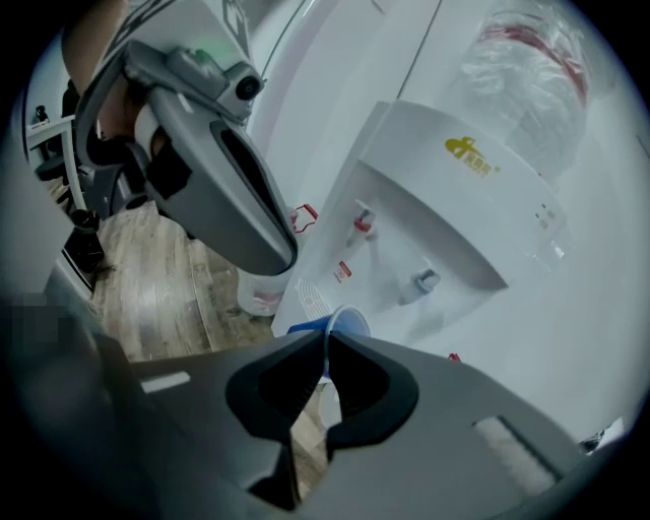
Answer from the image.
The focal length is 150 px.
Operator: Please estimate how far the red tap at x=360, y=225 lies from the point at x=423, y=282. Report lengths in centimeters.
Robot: 10.4
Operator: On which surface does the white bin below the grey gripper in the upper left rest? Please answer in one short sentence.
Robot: The white bin rests on the wood-patterned floor.
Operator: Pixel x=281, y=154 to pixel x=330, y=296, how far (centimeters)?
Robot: 55.5
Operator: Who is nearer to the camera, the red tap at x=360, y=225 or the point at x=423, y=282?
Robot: point at x=423, y=282
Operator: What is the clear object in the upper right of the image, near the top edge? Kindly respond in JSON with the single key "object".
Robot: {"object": "water bottle"}
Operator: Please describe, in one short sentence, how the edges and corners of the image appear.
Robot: The corners of the image are darkened, giving the view a rounded, fisheye-like appearance.
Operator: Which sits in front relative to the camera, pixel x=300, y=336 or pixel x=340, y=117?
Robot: pixel x=300, y=336
